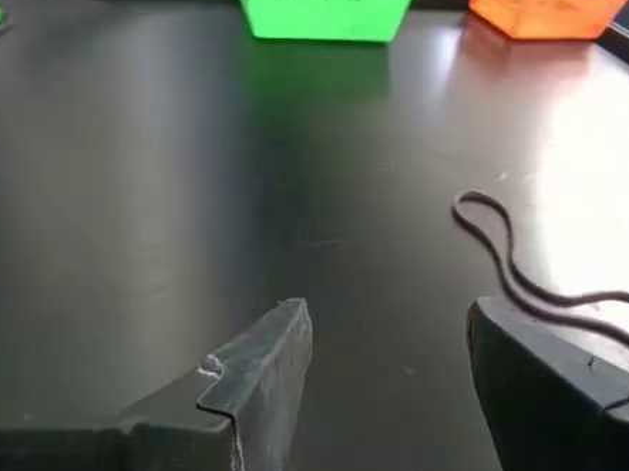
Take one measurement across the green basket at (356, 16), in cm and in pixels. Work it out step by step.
Physical span ≈ 13.8 cm
Edge pixels: (246, 16), (403, 16)
Apparent span = 403 − 246 = 157 px
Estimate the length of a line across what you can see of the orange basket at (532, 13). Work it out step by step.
Physical span ≈ 15.0 cm
Edge pixels: (480, 14), (615, 14)
Apparent span = 615 − 480 = 135 px
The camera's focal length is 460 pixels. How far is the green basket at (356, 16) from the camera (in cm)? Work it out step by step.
Distance from the camera = focal length × physical span ÷ apparent span = 460 × 13.8 ÷ 157 = 40.4 cm
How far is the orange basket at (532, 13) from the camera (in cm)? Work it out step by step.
Distance from the camera = focal length × physical span ÷ apparent span = 460 × 15.0 ÷ 135 = 51.1 cm
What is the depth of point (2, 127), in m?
0.259
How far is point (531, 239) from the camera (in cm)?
25.8
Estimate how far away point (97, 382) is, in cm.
16.3
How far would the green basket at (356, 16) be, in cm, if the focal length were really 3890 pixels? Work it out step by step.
Distance from the camera = focal length × physical span ÷ apparent span = 3890 × 13.8 ÷ 157 = 341.9 cm
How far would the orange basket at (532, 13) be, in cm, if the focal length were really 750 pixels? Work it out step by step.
Distance from the camera = focal length × physical span ÷ apparent span = 750 × 15.0 ÷ 135 = 83.3 cm
